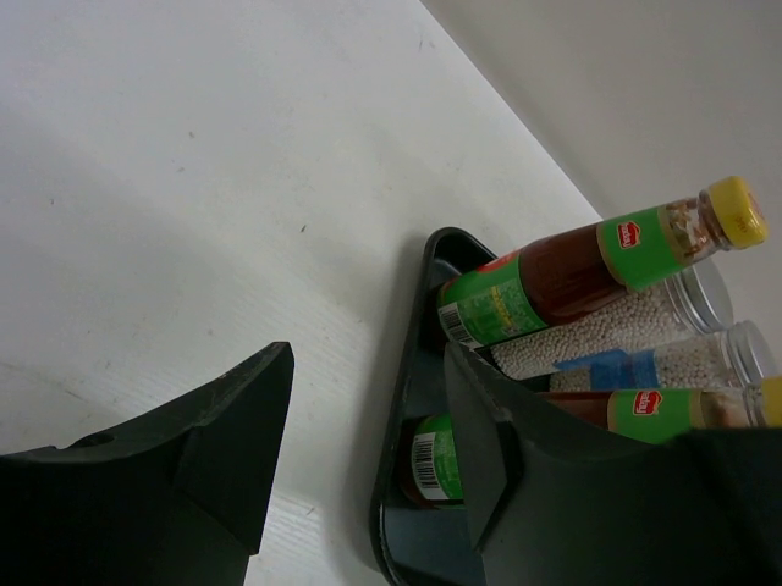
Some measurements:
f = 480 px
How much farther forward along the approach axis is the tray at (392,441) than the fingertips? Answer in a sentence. Counting only the direction the gripper points, the tray at (392,441) is ahead of the jaw tips by 20 mm.
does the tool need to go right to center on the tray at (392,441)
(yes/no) yes
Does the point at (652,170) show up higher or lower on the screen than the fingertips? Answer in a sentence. In the camera image, the point at (652,170) appears higher than the fingertips.
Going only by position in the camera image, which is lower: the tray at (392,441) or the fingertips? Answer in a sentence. The tray at (392,441) is lower in the camera image.
